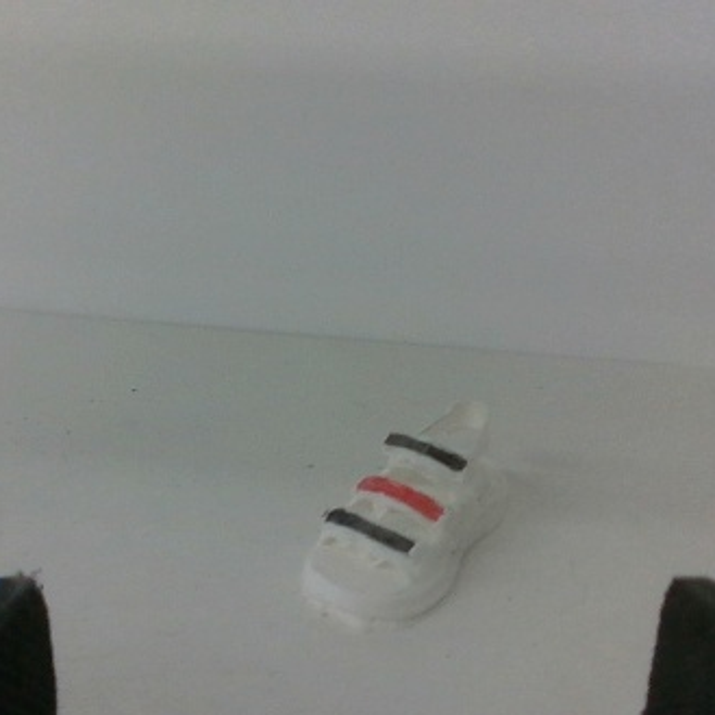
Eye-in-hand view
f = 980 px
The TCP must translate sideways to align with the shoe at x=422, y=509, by 4 cm to the right.
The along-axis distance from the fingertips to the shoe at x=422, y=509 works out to 27 cm.
